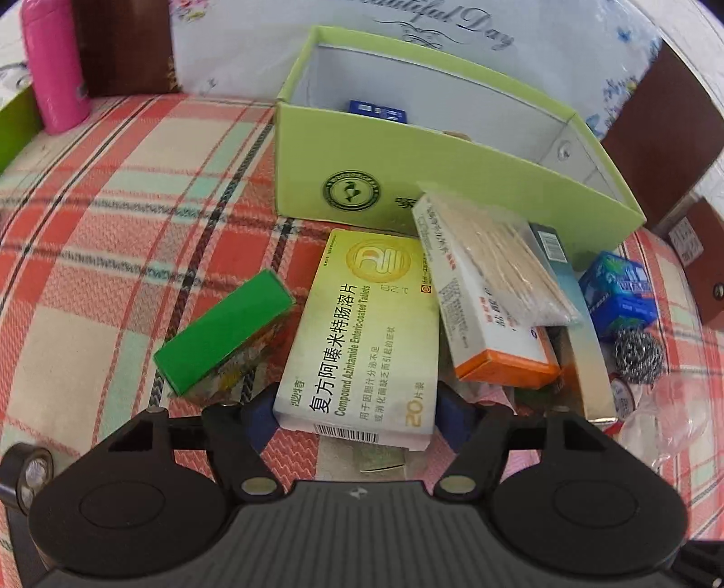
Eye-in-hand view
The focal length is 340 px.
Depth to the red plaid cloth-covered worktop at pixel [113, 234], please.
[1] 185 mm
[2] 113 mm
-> 1
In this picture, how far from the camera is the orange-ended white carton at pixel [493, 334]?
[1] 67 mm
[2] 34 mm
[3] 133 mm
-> 3
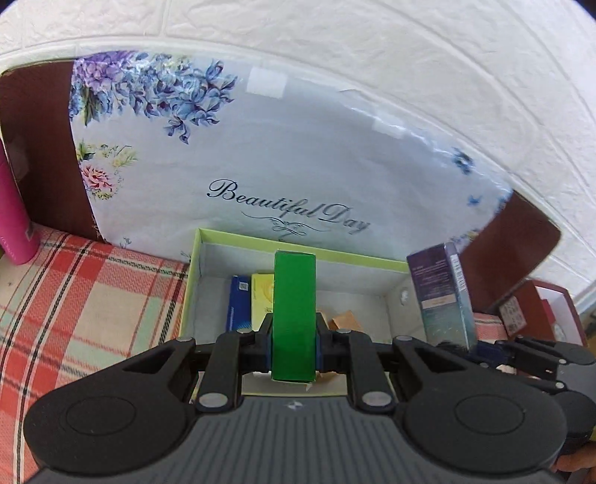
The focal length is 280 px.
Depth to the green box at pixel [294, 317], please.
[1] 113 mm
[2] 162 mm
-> 1
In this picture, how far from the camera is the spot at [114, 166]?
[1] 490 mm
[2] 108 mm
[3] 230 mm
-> 3
